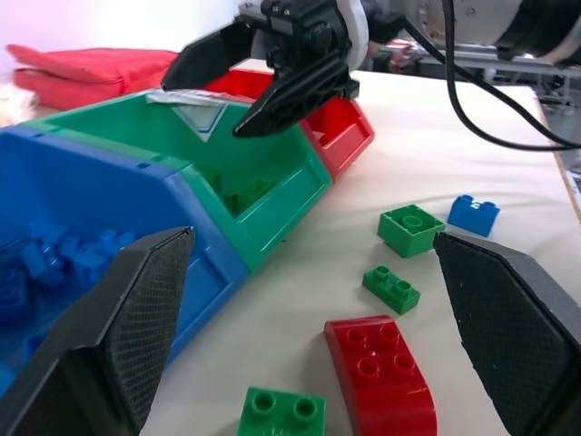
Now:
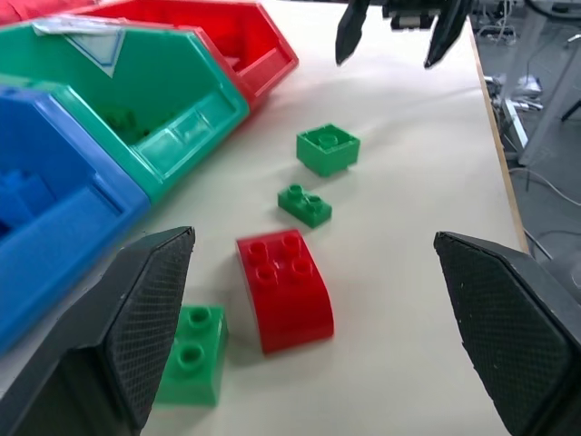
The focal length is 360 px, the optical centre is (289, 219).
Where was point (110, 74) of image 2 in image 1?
[205, 140]
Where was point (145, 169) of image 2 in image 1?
[246, 241]
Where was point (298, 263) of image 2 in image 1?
[399, 359]
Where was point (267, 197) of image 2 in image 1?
[351, 274]
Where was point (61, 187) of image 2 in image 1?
hidden
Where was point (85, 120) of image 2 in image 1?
[201, 194]
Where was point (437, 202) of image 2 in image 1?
hidden
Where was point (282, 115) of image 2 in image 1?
[358, 187]
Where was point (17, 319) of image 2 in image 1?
hidden
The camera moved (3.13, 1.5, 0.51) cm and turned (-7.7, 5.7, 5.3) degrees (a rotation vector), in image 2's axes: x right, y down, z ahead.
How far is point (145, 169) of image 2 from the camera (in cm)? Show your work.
Same point in image 1: (246, 241)
Lens distortion: small
Without the rotation = (246, 241) rotated by (7.7, -5.7, -5.3) degrees = (209, 198)
Parallax in x = 209 - 145 = 64 px
Pixels from centre = 209 - 289 = -80 px
Depth = (focal length * move right - pixels from centre * move ahead) / parallax = (360 * 3.13 - (-80) * 0.51) / 64 = (1126.8 - (-40.8)) / 64 = 1167.6 / 64 = 18.2 cm
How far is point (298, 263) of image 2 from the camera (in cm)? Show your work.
Same point in image 1: (399, 359)
Lens distortion: small
Without the rotation = (399, 359) rotated by (7.7, -5.7, -5.3) degrees = (367, 295)
Parallax in x = 367 - 298 = 69 px
Pixels from centre = 367 - 289 = 78 px
Depth = (focal length * move right - pixels from centre * move ahead) / parallax = (360 * 3.13 - 78 * 0.51) / 69 = (1126.8 - 39.78) / 69 = 1087.02 / 69 = 15.8 cm
